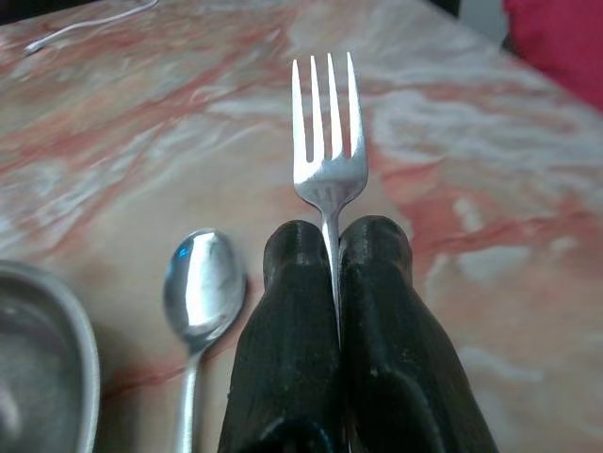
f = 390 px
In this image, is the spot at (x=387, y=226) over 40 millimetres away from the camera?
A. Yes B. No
A
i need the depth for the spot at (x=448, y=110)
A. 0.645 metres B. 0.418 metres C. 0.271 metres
C
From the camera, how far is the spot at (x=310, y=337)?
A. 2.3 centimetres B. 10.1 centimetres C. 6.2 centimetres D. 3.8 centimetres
C
